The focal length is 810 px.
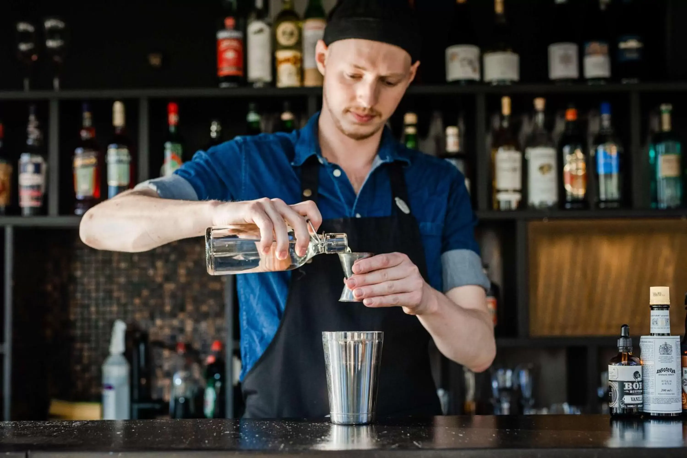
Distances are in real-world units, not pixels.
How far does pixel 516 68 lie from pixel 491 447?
5.75ft

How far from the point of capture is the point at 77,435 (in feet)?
3.65

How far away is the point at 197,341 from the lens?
8.91 ft

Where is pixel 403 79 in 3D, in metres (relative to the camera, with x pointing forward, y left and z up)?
(1.80, -0.13, 0.33)

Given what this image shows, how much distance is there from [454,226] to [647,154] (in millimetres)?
1138

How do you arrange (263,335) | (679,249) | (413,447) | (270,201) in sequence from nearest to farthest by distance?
(413,447), (270,201), (263,335), (679,249)

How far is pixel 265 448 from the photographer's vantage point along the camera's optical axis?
100 cm

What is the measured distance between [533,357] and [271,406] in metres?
1.34

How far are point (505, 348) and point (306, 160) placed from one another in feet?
3.94

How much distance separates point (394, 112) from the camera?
2648 mm

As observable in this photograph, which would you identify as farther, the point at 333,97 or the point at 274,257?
the point at 333,97

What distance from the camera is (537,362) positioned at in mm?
2719

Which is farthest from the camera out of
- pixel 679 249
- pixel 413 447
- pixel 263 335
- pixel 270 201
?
pixel 679 249

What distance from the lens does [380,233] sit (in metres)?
1.77

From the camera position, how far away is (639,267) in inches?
99.7

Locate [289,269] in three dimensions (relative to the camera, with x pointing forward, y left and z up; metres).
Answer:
(1.52, 0.10, -0.08)

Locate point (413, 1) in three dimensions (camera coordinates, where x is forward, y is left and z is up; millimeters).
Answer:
(2676, -229, 750)

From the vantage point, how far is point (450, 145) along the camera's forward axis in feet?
8.22

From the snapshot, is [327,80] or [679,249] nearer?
[327,80]

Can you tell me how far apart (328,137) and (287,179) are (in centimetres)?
14

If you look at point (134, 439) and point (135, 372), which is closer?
point (134, 439)

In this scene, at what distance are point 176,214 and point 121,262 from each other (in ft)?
4.53

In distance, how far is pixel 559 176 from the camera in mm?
2633
